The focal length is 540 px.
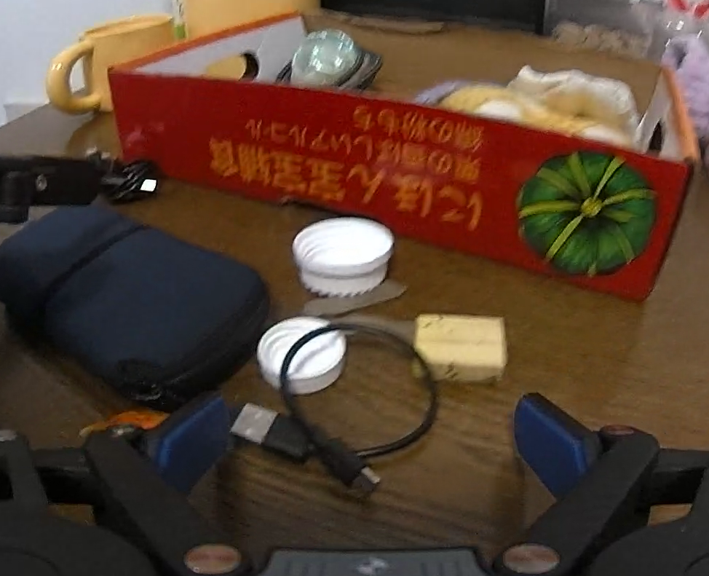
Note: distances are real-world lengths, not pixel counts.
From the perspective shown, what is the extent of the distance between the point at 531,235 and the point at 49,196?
19.2 centimetres

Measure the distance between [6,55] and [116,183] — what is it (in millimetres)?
1127

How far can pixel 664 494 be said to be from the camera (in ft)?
0.266

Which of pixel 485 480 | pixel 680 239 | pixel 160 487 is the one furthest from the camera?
pixel 680 239

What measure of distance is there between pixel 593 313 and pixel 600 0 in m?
0.373

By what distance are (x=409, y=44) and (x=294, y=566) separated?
0.443 metres

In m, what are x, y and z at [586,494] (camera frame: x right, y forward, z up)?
(0.034, 0.071, -0.031)

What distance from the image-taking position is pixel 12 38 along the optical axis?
0.981 meters

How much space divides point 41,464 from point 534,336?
0.178 m

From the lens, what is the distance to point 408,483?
15.3cm

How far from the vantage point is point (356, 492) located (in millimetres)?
151

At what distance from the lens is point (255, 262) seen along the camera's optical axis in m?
0.246

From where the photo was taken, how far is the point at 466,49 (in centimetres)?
40.3

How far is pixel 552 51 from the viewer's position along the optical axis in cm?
37.1

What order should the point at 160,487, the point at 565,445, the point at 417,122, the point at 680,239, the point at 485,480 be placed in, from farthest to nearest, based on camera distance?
the point at 680,239
the point at 417,122
the point at 485,480
the point at 565,445
the point at 160,487

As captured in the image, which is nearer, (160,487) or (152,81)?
(160,487)

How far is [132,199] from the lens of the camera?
299 mm

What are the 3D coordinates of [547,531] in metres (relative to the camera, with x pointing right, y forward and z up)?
(0.025, 0.063, -0.032)

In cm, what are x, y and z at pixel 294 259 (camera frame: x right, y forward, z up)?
(-2.7, 24.7, 1.3)

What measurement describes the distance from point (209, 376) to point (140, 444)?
7.6 cm

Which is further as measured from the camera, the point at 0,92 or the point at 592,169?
the point at 0,92

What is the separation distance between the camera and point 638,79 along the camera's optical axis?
35.0cm

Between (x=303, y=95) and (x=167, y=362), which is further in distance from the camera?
(x=303, y=95)
